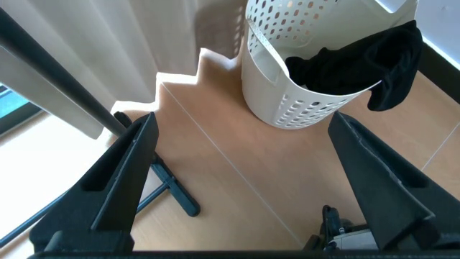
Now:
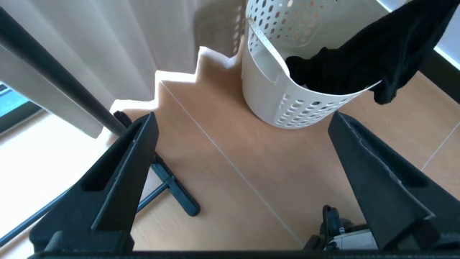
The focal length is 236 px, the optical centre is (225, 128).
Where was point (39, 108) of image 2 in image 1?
[39, 110]
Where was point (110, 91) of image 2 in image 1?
[111, 92]
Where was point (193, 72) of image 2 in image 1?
[194, 74]
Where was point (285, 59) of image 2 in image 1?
[285, 59]
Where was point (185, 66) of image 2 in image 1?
[186, 68]
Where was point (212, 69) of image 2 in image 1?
[213, 70]
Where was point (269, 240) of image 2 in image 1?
[270, 241]
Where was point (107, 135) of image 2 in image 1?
[107, 136]
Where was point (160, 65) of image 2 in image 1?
[161, 66]
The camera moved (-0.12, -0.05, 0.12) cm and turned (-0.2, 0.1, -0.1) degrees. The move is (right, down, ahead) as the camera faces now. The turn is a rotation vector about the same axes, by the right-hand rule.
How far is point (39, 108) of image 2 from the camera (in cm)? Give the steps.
In image 1: (39, 110)
Lens distortion: small
Corrected for the turn = (39, 110) rotated by (0.2, -0.1, 0.1) degrees = (38, 109)
Parallax in x = 38 − 39 = -1 px, too small to triangulate
Estimated depth ≈ 75.9 cm
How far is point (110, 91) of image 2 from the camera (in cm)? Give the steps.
In image 1: (111, 92)
Lens distortion: small
Corrected for the turn = (111, 92) rotated by (0.2, -0.1, 0.1) degrees = (110, 91)
Parallax in x = 110 − 110 = 0 px, too small to triangulate
Estimated depth ≈ 71.4 cm
